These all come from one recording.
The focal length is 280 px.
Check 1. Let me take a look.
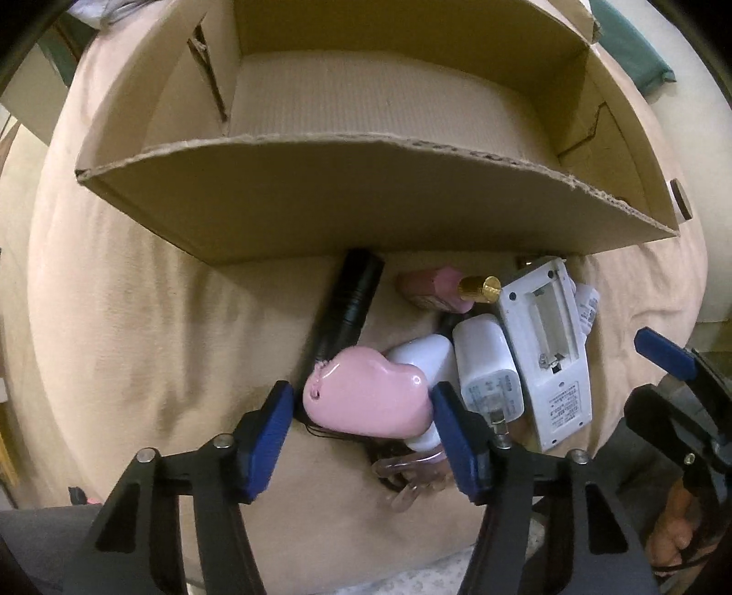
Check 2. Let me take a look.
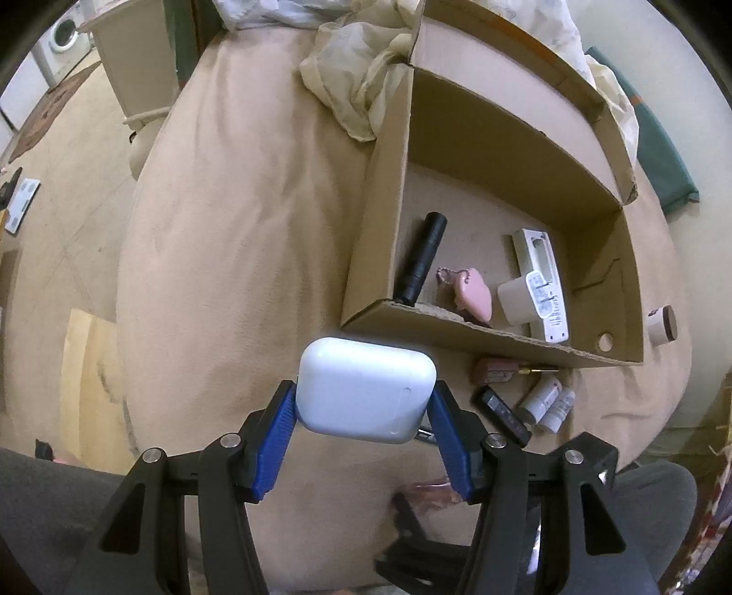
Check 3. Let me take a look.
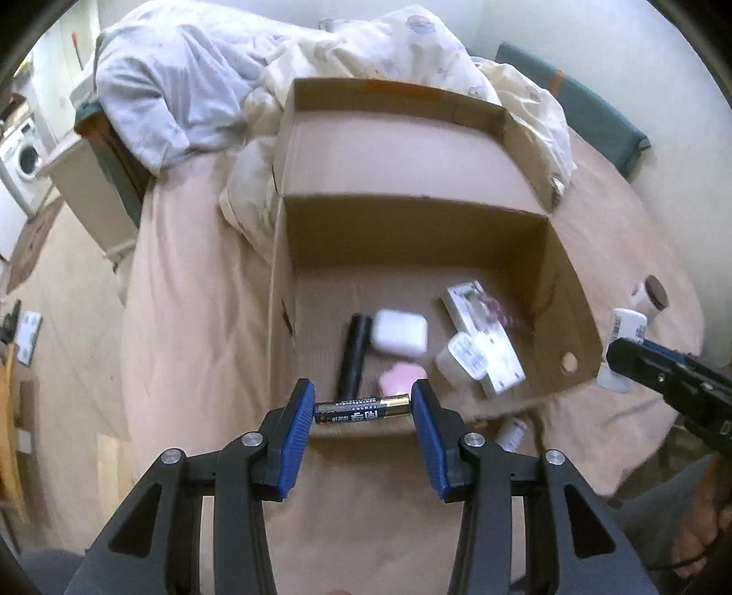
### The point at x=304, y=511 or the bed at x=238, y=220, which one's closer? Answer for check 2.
point at x=304, y=511

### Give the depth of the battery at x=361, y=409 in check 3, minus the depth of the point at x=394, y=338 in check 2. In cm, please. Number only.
-8.1

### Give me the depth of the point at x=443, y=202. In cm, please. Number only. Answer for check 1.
7.6

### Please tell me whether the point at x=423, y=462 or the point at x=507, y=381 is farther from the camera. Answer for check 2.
point at x=507, y=381

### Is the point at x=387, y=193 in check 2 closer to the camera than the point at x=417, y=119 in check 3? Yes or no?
yes

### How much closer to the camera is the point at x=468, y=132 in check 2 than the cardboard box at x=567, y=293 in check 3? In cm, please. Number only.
4.1

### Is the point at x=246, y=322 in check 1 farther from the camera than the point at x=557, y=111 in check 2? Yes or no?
no

